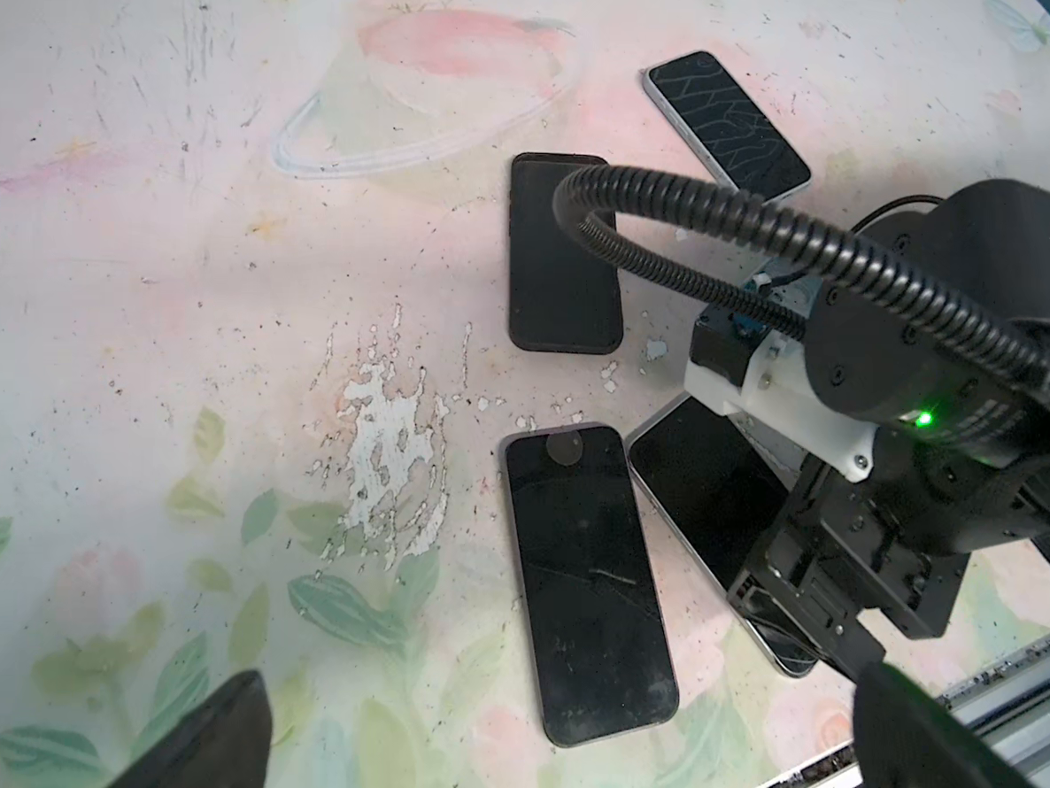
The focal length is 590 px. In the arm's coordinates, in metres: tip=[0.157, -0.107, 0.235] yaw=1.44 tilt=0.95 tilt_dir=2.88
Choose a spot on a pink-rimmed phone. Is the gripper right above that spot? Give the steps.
Pink-rimmed phone: at (587, 588)
Spot straight below the gripper: (472, 685)
Offset right in the picture ≈ 0.058 m
Offset up in the picture ≈ 0.042 m
Picture right, in the arm's axes = (cos(yaw), sin(yaw)) = (cos(1.44), sin(1.44)) = (0.130, 0.991)
Picture up, in the arm's axes = (-sin(yaw), cos(yaw)) = (-0.991, 0.130)
Move = offset right × picture right + offset up × picture up = 0.058 × (0.130, 0.991) + 0.042 × (-0.991, 0.130) = (-0.034, 0.063) m
Goal = tip + move = (0.157, -0.107) + (-0.034, 0.063) = (0.123, -0.044) m
Distance to move = √((-0.034)² + 0.063²) = 0.072 m
Lined up (within 0.02 m)? 0.072 ≥ 0.02, so no
